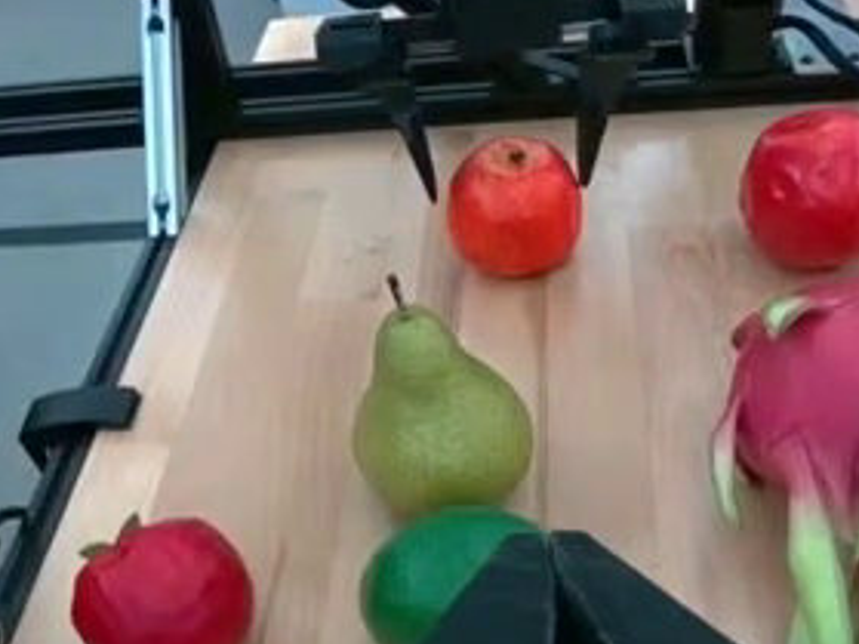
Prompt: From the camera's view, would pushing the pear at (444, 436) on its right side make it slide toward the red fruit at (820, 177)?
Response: no

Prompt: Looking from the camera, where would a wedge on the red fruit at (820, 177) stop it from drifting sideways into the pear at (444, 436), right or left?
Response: left

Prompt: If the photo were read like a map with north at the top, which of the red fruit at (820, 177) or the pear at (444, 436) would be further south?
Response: the pear

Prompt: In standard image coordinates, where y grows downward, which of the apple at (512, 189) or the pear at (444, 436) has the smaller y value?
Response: the apple

